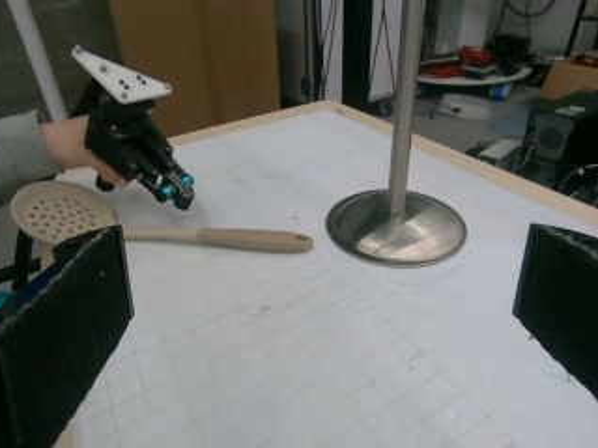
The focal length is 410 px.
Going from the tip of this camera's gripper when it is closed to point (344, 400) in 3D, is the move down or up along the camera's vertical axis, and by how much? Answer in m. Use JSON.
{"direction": "down", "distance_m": 0.113}

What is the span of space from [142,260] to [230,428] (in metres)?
0.216

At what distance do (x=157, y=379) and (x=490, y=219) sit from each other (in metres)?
0.369

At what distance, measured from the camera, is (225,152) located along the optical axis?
646 millimetres

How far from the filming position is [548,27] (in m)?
3.181

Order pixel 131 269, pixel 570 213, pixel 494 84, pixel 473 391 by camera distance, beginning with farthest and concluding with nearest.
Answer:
1. pixel 494 84
2. pixel 570 213
3. pixel 131 269
4. pixel 473 391

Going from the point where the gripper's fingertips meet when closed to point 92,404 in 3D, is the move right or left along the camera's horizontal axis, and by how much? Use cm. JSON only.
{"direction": "left", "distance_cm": 14.9}

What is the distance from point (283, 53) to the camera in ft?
8.553

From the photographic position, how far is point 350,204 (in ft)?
1.587

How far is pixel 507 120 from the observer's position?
8.596ft

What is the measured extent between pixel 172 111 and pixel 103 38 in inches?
38.44

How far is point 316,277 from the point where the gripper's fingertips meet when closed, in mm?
275

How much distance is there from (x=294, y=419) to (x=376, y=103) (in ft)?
8.591

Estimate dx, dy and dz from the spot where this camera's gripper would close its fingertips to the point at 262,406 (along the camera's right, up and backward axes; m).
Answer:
(-0.028, -0.117, -0.162)

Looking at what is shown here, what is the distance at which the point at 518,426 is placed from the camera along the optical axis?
258 mm

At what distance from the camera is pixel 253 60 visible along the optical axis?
2137mm

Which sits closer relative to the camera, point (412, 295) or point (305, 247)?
point (412, 295)

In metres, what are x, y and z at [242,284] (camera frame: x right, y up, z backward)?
(-0.053, -0.057, -0.378)

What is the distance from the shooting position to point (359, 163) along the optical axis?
1.920 feet

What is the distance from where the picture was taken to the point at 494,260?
15.49 inches

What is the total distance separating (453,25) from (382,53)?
3.913ft

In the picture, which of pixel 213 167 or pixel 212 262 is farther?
pixel 213 167

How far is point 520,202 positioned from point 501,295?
17.1 cm

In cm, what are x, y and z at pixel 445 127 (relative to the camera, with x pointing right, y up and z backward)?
(91.5, 60.4, -258.8)

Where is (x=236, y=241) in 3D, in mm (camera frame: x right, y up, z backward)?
(-65, -18, -419)

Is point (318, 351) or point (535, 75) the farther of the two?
point (535, 75)

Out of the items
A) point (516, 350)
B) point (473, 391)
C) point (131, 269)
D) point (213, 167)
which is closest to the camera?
point (473, 391)
